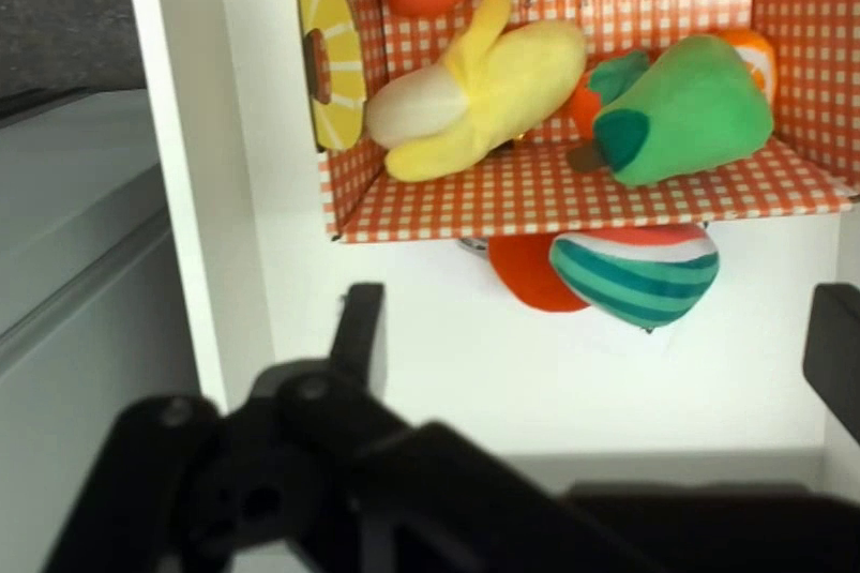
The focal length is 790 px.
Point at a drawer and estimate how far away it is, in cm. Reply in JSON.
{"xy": [502, 401], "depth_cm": 54.3}
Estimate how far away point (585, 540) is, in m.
0.077
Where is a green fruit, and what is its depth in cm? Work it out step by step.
Location: (699, 111)
Endpoints: (605, 161), (752, 77)
Size in the image = √((752 - 605)² + (161 - 77)²) = 169 px
Actual size ≈ 7.7 cm
Depth = focal length · actual size / size in the image = 790 · 7.7 / 169 = 36.0 cm
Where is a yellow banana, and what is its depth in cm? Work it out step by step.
Location: (519, 78)
Endpoints: (389, 174), (554, 19)
Size in the image = √((554 - 389)² + (174 - 19)²) = 226 px
Actual size ≈ 12.3 cm
Depth = focal length · actual size / size in the image = 790 · 12.3 / 226 = 43.0 cm
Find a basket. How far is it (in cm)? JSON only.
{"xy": [439, 209], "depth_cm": 40.3}
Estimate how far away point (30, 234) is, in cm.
49.5
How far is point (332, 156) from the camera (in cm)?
39.2
